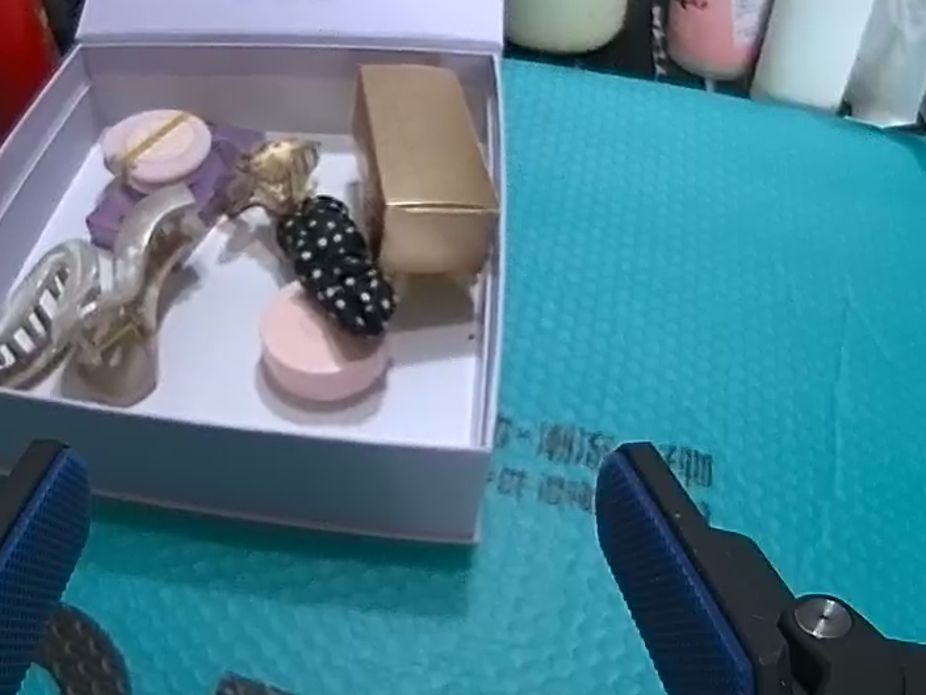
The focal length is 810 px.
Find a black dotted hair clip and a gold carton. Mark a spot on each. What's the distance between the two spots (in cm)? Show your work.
Black dotted hair clip: pixel (342, 267), depth ~ 29.9 cm
Gold carton: pixel (423, 155), depth ~ 31.5 cm
Difference across the image ~ 5.3 cm
Depth difference = 31.5 - 29.9 = 1.6 cm
Total distance = sqrt(difference across the image**2 + depth difference**2) = sqrt(5.3**2 + 1.6**2) = 5.5 cm
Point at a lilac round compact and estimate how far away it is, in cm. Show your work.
Position in the image: (158, 149)
Opposite edges: (105, 165), (210, 130)
Span in the image = sqrt((210 - 105)**2 + (165 - 130)**2) = 111 px
True span ~ 5.4 cm
Depth = focal length * true span / span in the image = 810 * 5.4 / 111 = 39.4 cm
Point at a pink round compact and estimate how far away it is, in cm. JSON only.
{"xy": [325, 365], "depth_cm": 29.2}
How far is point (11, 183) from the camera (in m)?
0.354
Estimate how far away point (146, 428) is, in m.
0.243
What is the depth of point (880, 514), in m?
0.247
